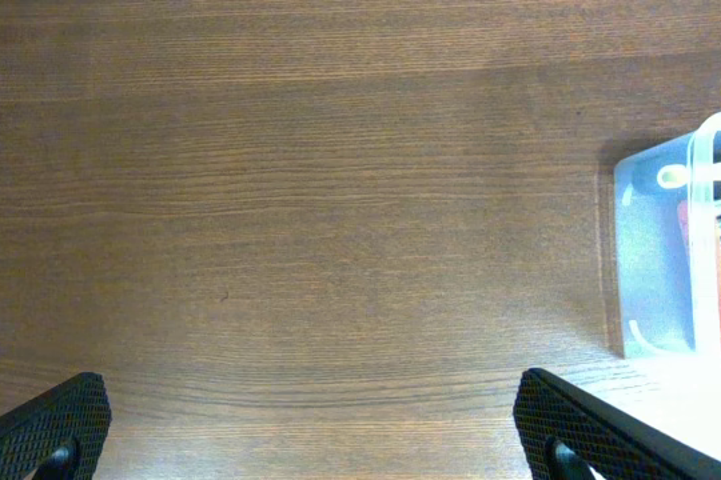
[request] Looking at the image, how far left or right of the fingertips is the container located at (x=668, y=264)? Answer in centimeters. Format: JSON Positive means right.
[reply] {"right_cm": 28}
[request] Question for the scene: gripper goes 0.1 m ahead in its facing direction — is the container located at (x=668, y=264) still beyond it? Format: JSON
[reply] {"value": true}
